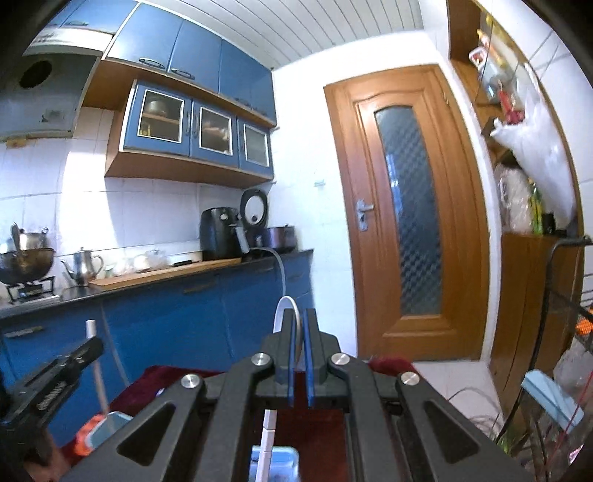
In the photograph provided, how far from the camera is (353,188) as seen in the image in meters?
1.299

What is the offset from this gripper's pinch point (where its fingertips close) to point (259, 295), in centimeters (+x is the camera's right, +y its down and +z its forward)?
(-18.0, 14.4, 92.9)

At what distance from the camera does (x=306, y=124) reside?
4.619ft

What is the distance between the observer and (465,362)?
3.348 ft

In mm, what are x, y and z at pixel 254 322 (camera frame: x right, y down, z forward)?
(-199, 299, 1009)

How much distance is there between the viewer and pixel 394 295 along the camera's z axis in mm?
1248

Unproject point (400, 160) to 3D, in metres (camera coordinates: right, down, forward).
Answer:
(0.599, -0.565, 1.141)

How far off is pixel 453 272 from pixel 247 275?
1110 mm

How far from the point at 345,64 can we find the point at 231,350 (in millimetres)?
1927

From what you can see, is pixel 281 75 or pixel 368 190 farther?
pixel 281 75

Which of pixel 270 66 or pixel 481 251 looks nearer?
pixel 481 251

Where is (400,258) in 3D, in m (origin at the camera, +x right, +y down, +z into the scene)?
(0.595, 0.004, 1.217)

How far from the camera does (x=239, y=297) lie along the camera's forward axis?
37.18 inches

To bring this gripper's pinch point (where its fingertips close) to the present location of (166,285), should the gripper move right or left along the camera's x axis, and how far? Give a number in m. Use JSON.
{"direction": "left", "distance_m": 0.425}

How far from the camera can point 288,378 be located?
71 mm

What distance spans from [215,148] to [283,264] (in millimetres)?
757

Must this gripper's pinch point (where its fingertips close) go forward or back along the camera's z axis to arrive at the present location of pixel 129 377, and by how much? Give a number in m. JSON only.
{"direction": "forward", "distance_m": 0.348}

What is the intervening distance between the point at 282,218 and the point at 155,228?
86.0 centimetres

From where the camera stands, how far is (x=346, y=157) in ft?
4.228

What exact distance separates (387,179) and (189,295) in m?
1.167

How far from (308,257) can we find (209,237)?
657 millimetres

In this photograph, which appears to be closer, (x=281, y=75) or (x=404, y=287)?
(x=404, y=287)

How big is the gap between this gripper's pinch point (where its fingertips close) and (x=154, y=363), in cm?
70.1

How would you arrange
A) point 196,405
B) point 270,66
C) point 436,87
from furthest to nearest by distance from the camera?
point 270,66 → point 436,87 → point 196,405

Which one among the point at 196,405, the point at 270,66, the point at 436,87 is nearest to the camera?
the point at 196,405

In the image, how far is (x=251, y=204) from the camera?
1.469 meters

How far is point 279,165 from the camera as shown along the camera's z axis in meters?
1.551
